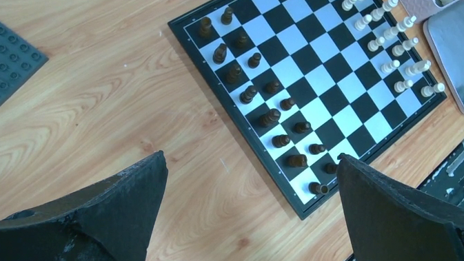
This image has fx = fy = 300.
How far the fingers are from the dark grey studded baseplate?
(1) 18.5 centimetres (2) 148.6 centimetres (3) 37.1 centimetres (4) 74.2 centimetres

(3) 37.1 centimetres

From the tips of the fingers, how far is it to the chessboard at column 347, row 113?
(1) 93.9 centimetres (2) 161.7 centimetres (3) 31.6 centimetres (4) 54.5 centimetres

(3) 31.6 centimetres

